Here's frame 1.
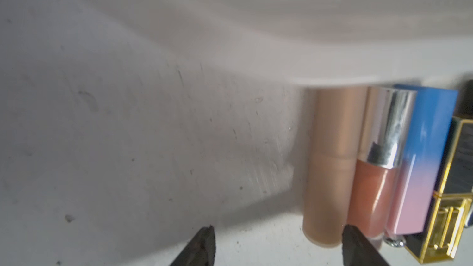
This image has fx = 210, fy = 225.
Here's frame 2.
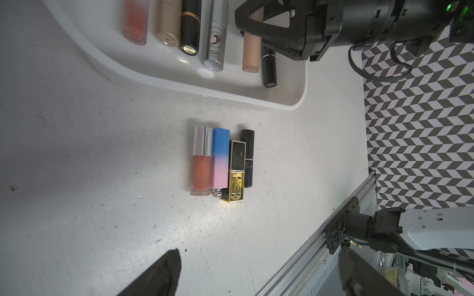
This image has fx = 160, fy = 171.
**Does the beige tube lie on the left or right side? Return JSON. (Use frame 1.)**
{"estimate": "right"}

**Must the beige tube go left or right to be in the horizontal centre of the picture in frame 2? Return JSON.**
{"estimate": "right"}

